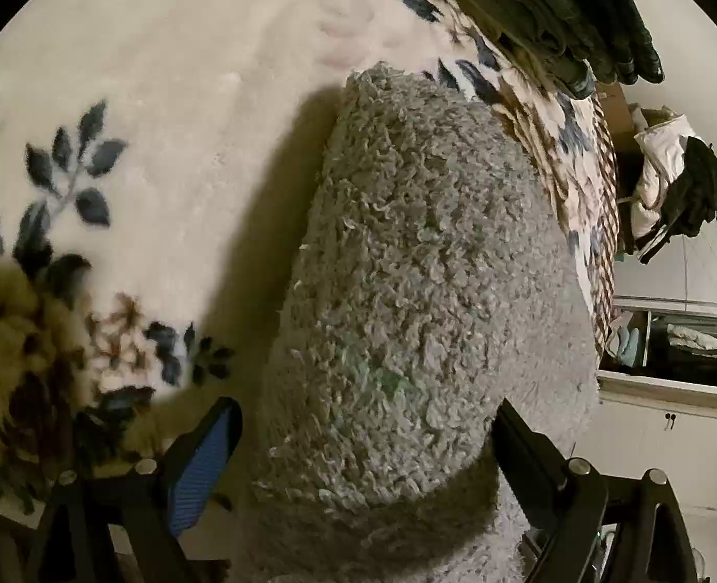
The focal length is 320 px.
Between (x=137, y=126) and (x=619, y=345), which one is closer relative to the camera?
(x=137, y=126)

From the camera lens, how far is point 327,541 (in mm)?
70

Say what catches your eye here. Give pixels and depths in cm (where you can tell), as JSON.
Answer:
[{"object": "cream floral blanket", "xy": [161, 129], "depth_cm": 8.8}, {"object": "grey fluffy pants", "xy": [424, 279]}]

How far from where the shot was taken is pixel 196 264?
100 mm

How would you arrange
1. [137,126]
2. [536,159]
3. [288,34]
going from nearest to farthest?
1. [137,126]
2. [288,34]
3. [536,159]

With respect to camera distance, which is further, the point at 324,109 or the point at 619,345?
the point at 619,345

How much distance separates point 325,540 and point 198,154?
5.35 inches

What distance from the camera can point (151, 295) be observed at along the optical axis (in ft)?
0.296

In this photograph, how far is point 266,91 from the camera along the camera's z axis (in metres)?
0.114

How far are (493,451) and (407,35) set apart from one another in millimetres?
230

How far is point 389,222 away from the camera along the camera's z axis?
9.2 cm

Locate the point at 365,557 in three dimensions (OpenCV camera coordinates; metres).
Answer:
(0.002, 0.077, 0.068)

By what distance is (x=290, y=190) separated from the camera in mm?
122

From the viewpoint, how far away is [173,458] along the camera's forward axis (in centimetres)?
6.5

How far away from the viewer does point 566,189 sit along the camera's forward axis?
0.949ft

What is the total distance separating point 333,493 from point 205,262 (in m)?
0.086

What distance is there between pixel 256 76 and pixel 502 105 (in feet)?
0.666

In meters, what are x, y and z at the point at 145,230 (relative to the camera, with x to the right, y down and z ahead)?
(-0.071, -0.021, 0.087)
